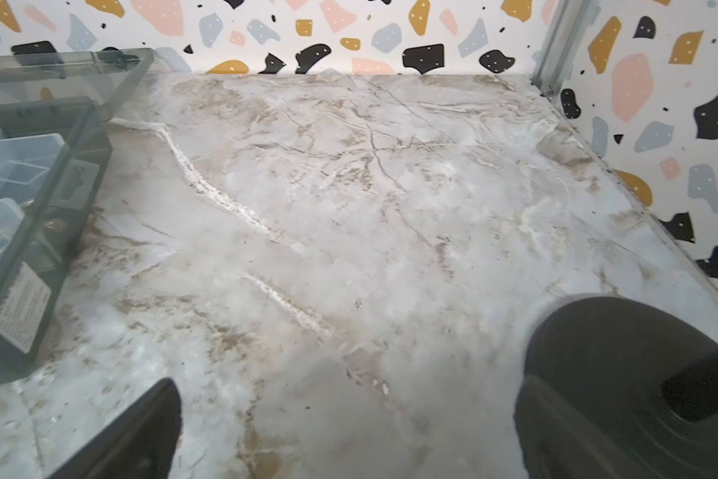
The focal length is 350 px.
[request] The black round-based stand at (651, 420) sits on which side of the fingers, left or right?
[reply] right
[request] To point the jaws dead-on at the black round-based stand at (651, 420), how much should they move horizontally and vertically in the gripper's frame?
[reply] right: 13.7 centimetres; down: 6.4 centimetres
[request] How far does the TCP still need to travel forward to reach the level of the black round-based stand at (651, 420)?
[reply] ~3.3 centimetres
